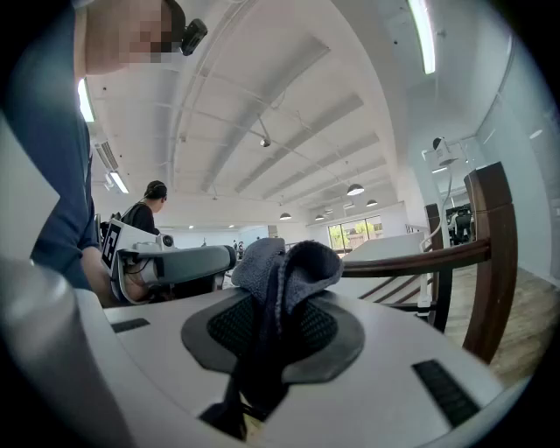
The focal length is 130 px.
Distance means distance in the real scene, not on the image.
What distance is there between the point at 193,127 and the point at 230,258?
3.40 metres

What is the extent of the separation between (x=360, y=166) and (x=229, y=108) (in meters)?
4.75

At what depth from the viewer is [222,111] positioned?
211.0cm

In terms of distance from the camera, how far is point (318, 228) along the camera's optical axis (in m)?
7.03

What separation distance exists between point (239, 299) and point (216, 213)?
584.2cm

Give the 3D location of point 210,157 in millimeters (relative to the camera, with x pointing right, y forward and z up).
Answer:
(-1887, 3291, 1779)

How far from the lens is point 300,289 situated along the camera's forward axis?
78 mm

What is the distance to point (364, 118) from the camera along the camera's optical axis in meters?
2.38

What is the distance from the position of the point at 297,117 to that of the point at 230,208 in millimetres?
4330

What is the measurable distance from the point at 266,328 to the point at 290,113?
339.0cm

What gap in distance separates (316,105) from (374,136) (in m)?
2.07

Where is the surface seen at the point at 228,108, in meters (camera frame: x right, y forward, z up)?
(-0.968, 2.070, 2.246)

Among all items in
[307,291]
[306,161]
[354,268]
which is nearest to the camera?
[307,291]

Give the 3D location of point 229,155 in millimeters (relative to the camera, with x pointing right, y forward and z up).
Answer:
(-1228, 3088, 1689)

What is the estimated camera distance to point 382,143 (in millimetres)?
3004

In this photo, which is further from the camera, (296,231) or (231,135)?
(296,231)

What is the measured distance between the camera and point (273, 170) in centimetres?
442.0

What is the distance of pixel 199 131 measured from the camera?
7.796 ft

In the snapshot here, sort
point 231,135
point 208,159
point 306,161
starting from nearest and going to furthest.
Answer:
point 231,135
point 208,159
point 306,161

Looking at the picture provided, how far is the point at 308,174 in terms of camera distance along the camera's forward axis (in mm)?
4653

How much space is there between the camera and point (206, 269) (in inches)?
4.41

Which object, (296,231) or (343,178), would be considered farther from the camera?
(296,231)

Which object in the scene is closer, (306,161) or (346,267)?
(346,267)
